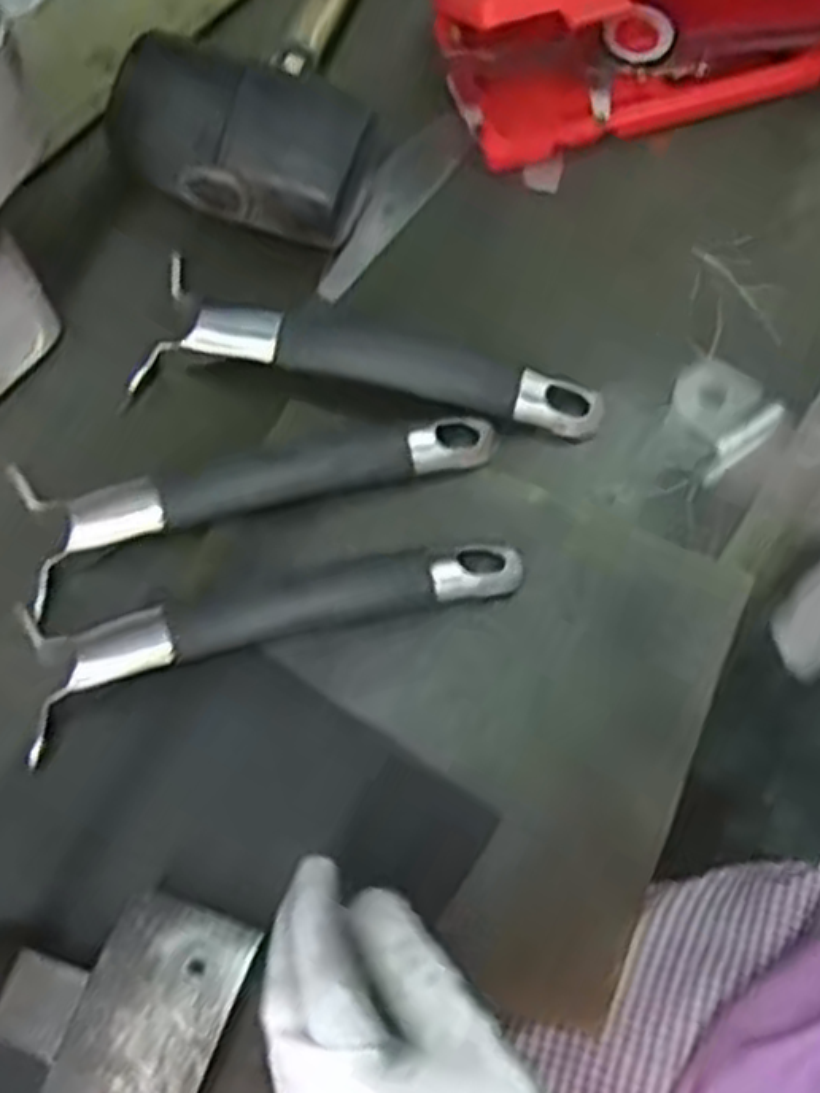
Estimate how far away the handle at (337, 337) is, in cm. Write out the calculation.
Edges: (168, 288), (599, 428)
Actual size ~ 20.8 cm
Size in pixels = sqrt((599 - 168)**2 + (428 - 288)**2) = 453 px
Focal length ~ 1120 px
Distance = focal length * actual size / size in pixels = 1120 * 20.8 / 453 = 51.4 cm
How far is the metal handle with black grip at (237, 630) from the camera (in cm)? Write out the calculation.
Edges: (37, 656), (523, 580)
Actual size ~ 20.6 cm
Size in pixels = sqrt((523 - 37)**2 + (656 - 580)**2) = 492 px
Distance = focal length * actual size / size in pixels = 1120 * 20.6 / 492 = 46.9 cm
